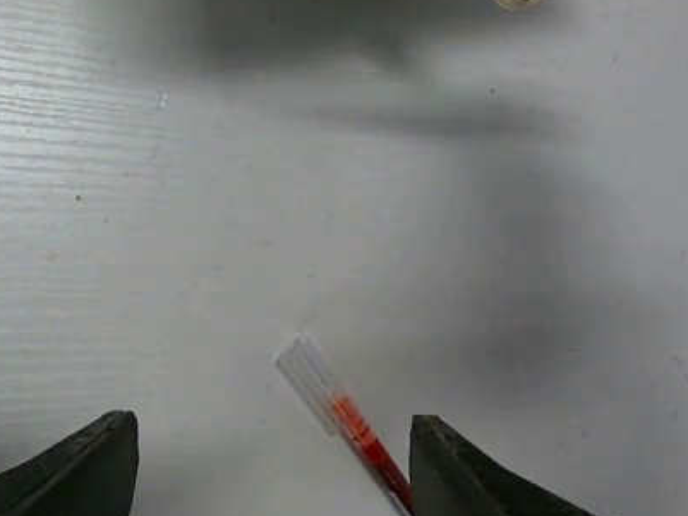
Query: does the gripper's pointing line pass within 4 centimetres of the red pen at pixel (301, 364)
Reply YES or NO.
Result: NO
